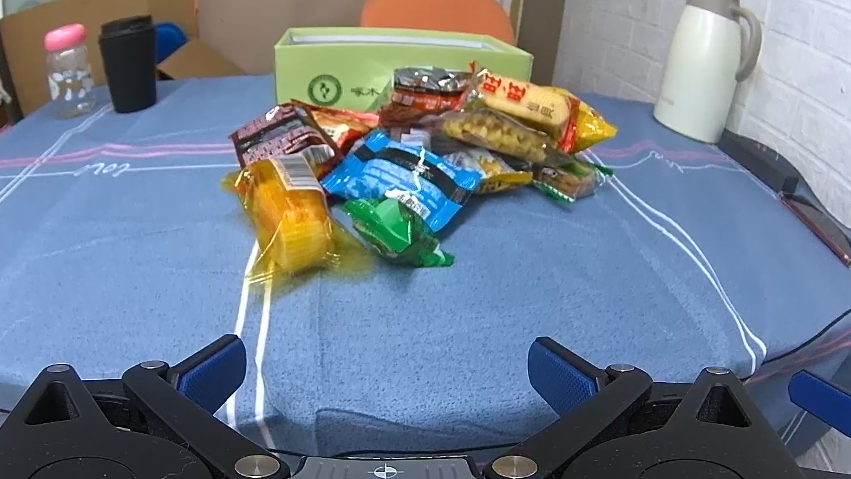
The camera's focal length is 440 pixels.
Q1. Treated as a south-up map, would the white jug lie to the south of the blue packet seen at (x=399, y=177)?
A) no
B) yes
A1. B

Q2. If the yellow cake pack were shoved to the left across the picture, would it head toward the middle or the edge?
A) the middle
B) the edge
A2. B

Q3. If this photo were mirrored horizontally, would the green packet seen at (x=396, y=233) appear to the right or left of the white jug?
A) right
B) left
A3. A

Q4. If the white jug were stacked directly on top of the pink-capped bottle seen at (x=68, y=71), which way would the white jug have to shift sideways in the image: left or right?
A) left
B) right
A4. A

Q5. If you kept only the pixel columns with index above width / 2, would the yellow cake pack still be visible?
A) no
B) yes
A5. A

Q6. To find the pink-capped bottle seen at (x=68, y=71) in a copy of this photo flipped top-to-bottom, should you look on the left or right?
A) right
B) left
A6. B

